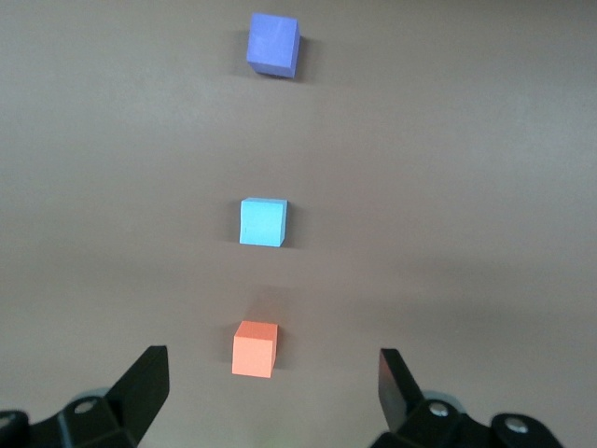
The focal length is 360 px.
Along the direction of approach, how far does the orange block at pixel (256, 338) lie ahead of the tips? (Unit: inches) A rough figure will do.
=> around 15 in
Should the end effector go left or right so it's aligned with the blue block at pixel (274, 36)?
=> left
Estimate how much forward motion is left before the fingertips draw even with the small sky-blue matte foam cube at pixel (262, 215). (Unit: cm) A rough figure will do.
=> around 35 cm
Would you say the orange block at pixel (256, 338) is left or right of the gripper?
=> left
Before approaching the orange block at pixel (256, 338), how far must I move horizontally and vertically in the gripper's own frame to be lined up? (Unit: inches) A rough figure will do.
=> left: 2 in, then down: 6 in
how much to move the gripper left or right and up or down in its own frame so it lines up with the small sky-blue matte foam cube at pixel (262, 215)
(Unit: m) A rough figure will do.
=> left: 0.04 m, then up: 0.03 m
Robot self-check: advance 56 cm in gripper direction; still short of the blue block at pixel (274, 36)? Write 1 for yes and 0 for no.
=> 0
